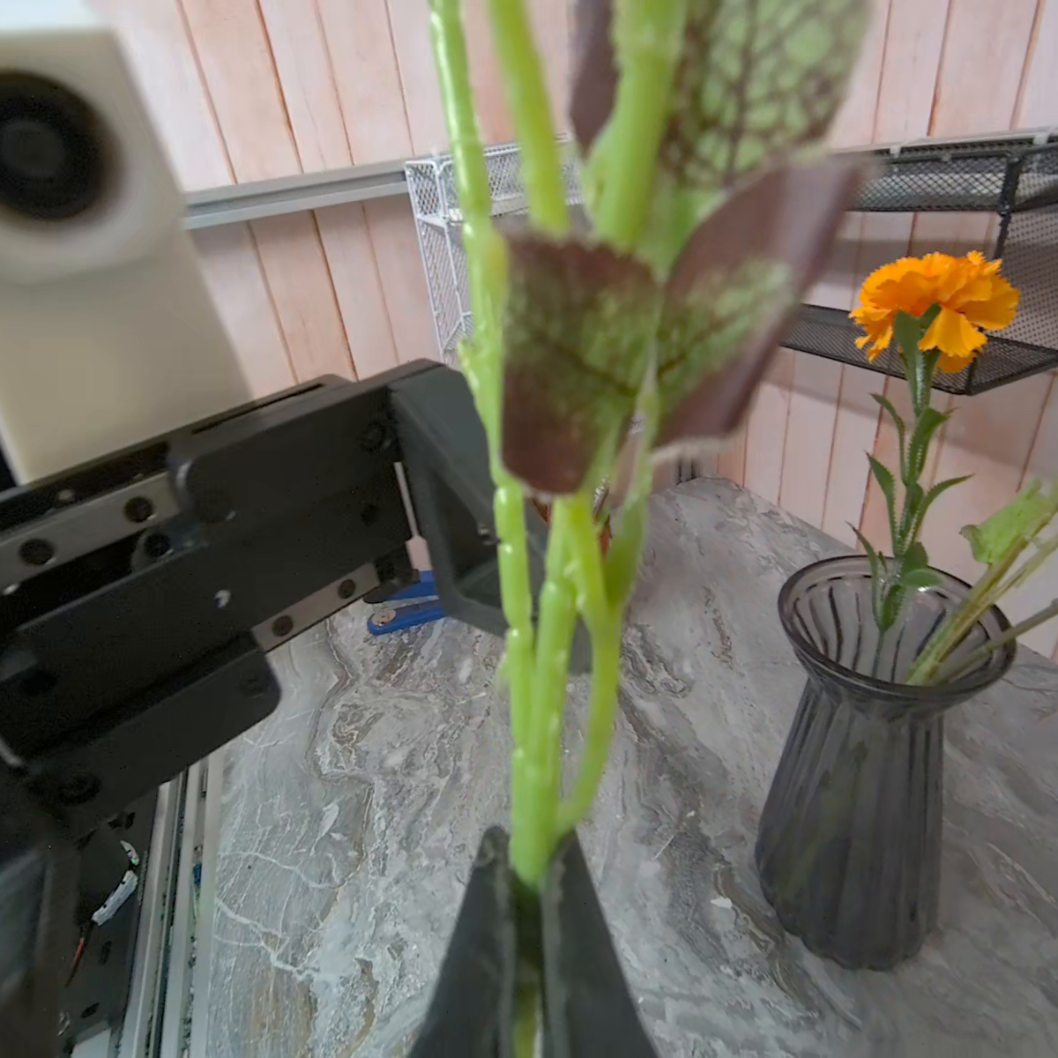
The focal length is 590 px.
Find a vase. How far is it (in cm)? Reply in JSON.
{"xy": [851, 817], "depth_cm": 29.9}
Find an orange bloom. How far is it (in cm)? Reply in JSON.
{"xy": [963, 284], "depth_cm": 29.4}
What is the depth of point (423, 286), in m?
0.694
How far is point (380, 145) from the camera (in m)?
0.620
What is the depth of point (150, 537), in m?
0.135
